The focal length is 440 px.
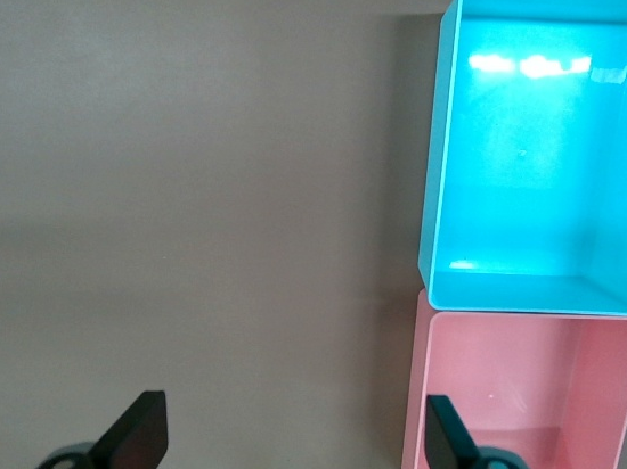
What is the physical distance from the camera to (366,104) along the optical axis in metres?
0.507

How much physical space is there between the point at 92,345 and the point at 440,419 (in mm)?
572

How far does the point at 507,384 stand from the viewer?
0.585 m

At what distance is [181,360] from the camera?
0.587 meters

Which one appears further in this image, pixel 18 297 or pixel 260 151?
pixel 18 297

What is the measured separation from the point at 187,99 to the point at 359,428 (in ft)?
1.584

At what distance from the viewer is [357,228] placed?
1.771 ft

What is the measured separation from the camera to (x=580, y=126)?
50.7cm

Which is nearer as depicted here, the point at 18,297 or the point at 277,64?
the point at 277,64

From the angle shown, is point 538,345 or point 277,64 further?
point 538,345

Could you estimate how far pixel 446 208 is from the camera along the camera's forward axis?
53.4cm

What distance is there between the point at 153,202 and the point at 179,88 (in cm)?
13.7

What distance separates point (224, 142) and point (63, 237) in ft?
0.770

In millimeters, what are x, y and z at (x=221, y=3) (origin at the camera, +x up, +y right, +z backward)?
(252, -100, -487)

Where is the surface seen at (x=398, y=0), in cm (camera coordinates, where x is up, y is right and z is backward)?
(25.6, 9.3, -48.1)

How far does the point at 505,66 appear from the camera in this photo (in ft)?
1.623

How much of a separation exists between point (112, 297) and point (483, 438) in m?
0.540

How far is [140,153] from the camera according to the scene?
52.6 cm

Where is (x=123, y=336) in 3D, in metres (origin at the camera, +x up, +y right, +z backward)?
(-0.134, -0.248, -0.581)

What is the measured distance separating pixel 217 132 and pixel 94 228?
7.67 inches

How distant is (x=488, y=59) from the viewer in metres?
0.494
